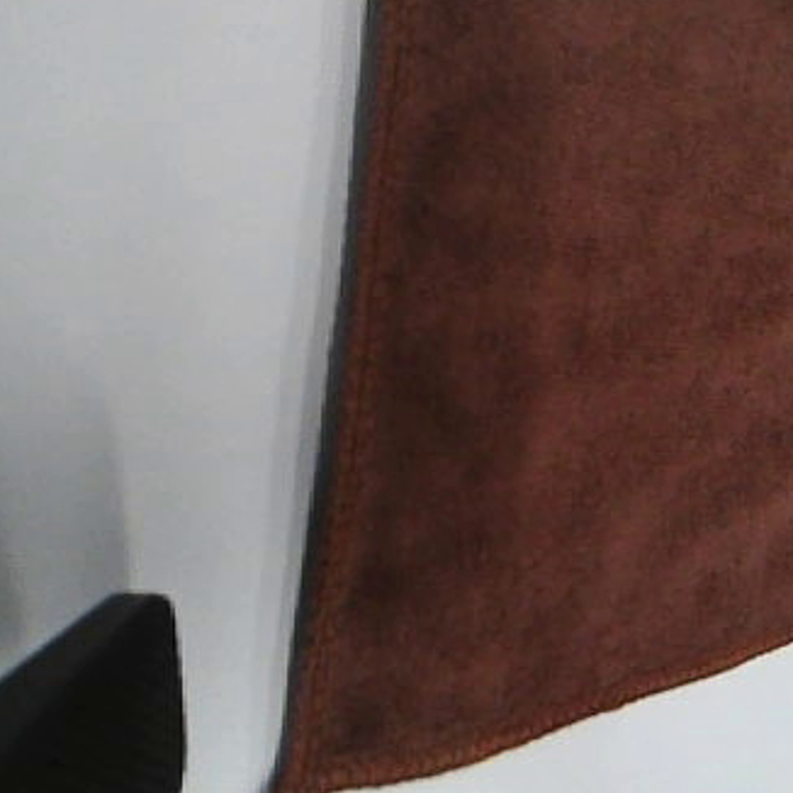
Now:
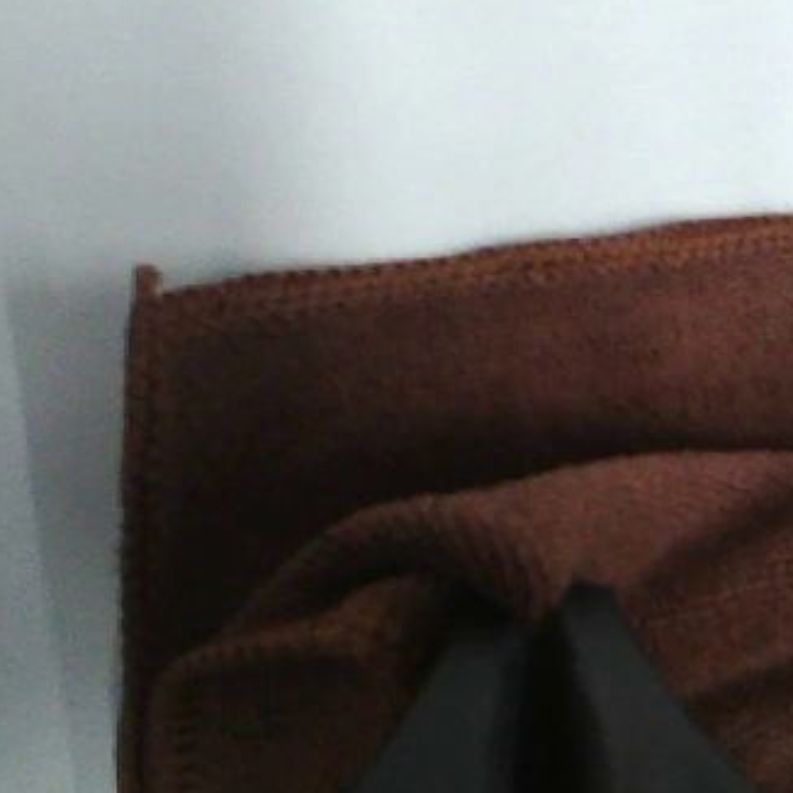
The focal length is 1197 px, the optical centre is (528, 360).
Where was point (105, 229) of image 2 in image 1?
out of view
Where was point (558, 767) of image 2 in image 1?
on the gripper
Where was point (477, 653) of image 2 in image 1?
on the gripper
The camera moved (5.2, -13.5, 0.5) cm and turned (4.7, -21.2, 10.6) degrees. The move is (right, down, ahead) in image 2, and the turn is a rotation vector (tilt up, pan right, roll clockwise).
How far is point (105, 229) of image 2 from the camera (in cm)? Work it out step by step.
Same point in image 1: out of view, so can't triangulate
Depth by eye ~ 14.1 cm
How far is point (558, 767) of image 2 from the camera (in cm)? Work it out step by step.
Same point in image 1: it moves with the camera, so can't triangulate
Depth by eye ~ 9.9 cm
